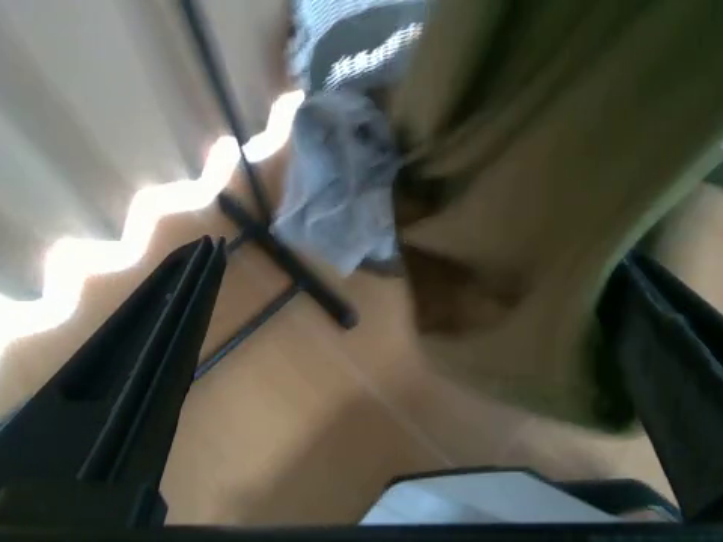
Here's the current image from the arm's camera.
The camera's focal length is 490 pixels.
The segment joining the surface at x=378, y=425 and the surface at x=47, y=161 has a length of 68.6 cm.
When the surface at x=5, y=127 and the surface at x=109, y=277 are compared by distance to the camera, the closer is the surface at x=5, y=127.
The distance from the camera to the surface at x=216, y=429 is 83.5 cm.
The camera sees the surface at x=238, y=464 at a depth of 81.0 cm.
